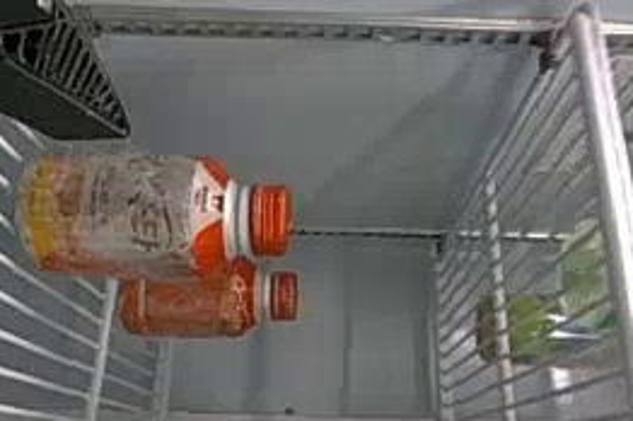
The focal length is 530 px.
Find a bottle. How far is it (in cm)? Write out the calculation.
Pixel: (126, 214)
Opposite edges: (17, 207), (290, 226)
Apparent size = √((290 - 17)² + (226 - 207)²) = 274 px
Real size ≈ 13.0 cm
Depth = focal length × real size / apparent size = 530 × 13.0 / 274 = 25.1 cm
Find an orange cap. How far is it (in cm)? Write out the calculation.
Pixel: (274, 197)
Opposite edges: (270, 187), (270, 255)
Apparent size = 255 - 187 = 68 px
Real size ≈ 3.5 cm
Depth = focal length × real size / apparent size = 530 × 3.5 / 68 = 27.3 cm
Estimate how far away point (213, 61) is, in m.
0.32
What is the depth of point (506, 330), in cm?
35.4
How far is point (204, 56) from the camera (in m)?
0.32
